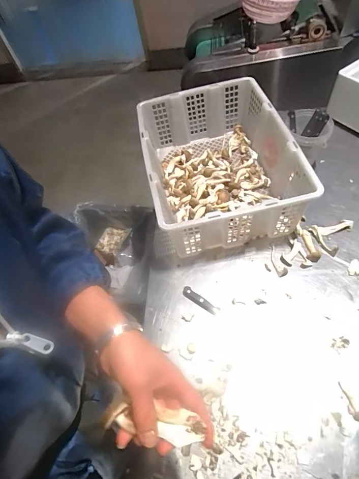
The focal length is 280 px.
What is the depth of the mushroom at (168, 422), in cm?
29.7
